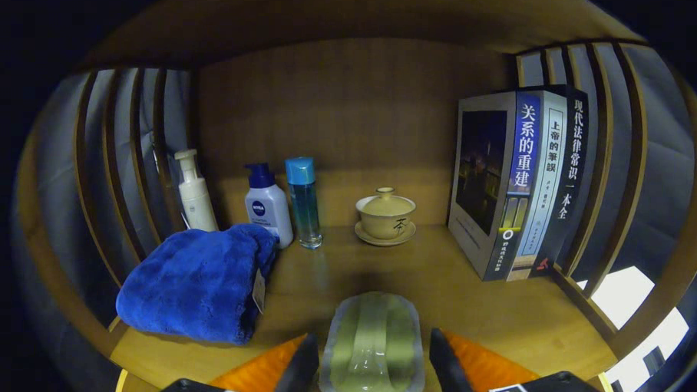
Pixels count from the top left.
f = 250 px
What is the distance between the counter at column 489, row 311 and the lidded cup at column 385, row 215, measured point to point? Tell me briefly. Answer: approx 7.4in
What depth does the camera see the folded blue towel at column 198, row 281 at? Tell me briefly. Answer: The folded blue towel at column 198, row 281 sits about 7.7in away.
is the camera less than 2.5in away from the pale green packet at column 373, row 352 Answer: no
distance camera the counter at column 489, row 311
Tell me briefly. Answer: Depth: 8.0in.
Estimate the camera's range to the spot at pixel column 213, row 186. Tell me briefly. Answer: Approximately 16.7in.
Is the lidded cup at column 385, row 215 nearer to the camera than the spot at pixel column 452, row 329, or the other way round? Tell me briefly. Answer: Pretty sure it's the spot at pixel column 452, row 329.
